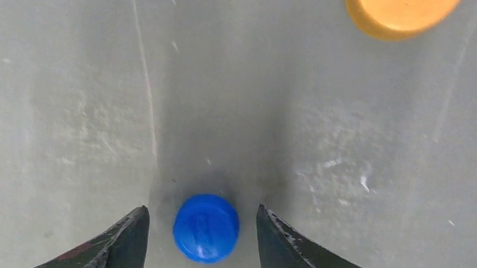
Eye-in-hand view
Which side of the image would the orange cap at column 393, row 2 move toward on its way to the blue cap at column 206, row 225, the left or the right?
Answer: left
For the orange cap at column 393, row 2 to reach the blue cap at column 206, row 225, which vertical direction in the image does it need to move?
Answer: down
